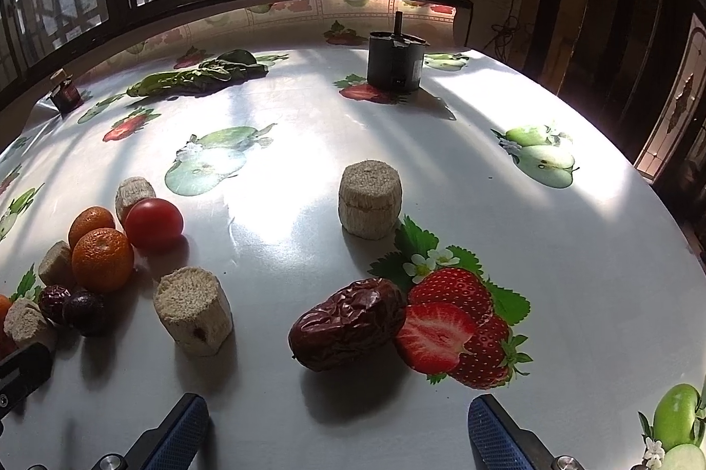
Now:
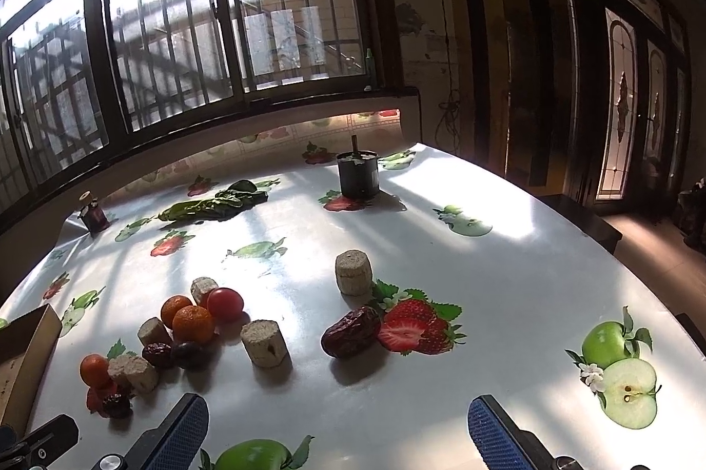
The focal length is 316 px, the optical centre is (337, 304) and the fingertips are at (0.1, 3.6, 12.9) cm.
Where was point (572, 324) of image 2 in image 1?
[657, 375]
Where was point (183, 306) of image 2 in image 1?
[91, 229]
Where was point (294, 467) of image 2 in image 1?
out of view
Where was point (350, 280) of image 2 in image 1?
[363, 214]
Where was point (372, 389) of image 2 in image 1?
[367, 441]
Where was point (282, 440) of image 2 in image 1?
out of view
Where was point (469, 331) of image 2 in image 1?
[535, 353]
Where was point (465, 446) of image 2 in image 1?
out of view
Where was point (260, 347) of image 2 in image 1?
[179, 329]
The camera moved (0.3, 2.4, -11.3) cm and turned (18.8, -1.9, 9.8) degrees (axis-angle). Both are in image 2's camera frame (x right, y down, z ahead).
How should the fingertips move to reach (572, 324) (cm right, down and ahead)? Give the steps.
Same point in image 1: (657, 375)
Lens distortion: too large to triangulate
Depth by eye ≈ 20.1 cm
Right of the camera ≈ 18.9 cm
Down from the camera ≈ 1.6 cm
From the fingertips = (right, down, depth) − fingertips = (18.9, 1.6, 20.1) − (0.1, 3.6, 12.9) = (18.8, -2.0, 7.2) cm
Between the fingers? no
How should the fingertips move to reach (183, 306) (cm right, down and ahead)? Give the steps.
Same point in image 1: (91, 229)
Lens distortion: too large to triangulate
Depth by eye ≈ 25.4 cm
Right of the camera ≈ -13.5 cm
Down from the camera ≈ 0.2 cm
From the fingertips = (right, down, depth) − fingertips = (-13.5, 0.2, 25.4) − (0.1, 3.6, 12.9) = (-13.6, -3.4, 12.5) cm
Between the fingers? no
